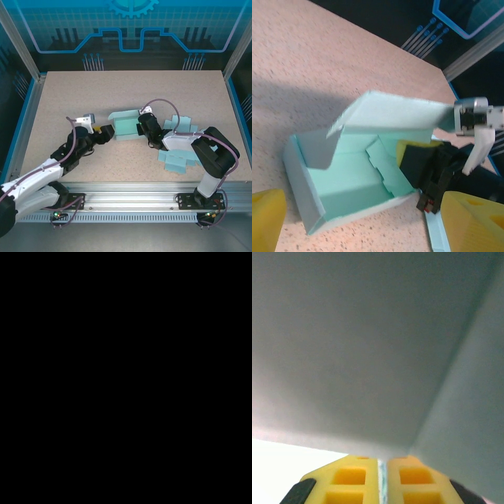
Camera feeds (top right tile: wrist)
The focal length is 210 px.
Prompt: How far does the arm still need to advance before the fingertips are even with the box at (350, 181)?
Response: 15.6 cm

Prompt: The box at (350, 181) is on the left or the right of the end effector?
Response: Left

